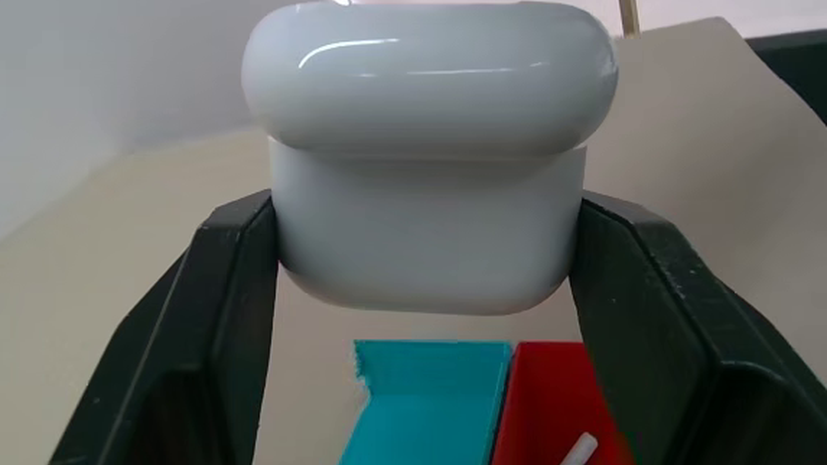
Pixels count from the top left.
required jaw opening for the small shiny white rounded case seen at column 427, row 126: 4.7 cm
